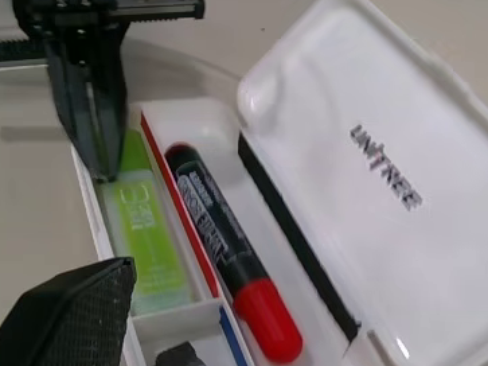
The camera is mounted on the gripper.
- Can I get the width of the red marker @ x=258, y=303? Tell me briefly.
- About 1.7 centimetres across.
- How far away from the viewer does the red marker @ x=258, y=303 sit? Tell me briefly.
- Roughly 20.4 centimetres.
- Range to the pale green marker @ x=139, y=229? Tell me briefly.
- Around 23.3 centimetres.
